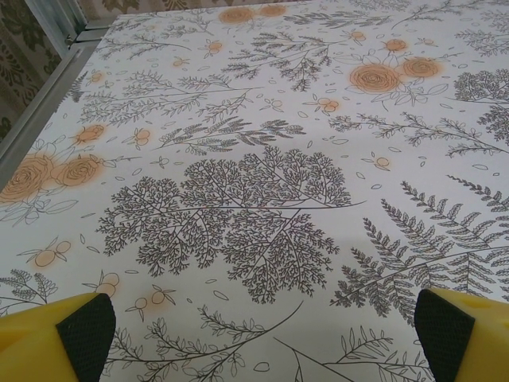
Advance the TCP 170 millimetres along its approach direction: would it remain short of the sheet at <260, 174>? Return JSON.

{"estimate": false}

